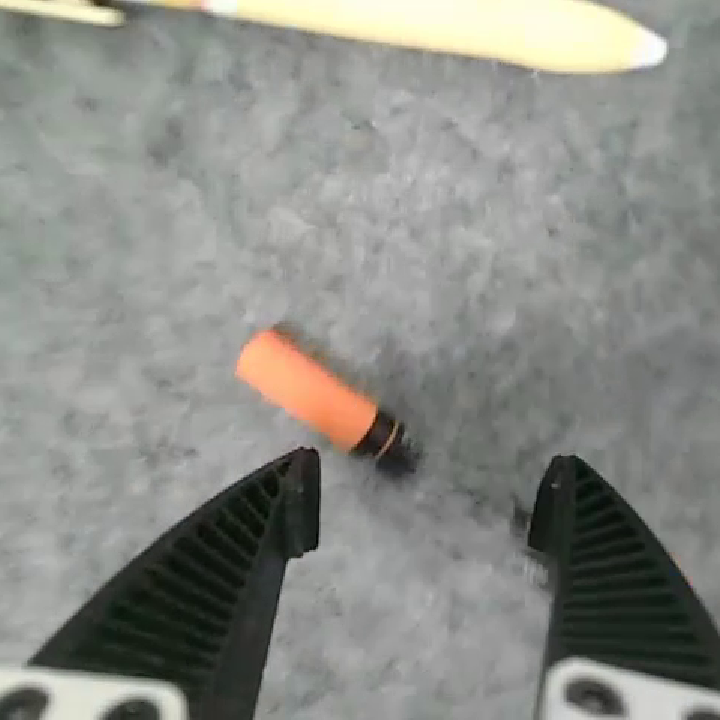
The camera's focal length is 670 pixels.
the yellow pen depth - 109 millimeters
the orange stick len - 42 millimeters
3D distance between the yellow pen at (x=402, y=23) and the orange stick at (x=314, y=393) - 64 millimeters
the orange stick width, estimated - 10 millimeters
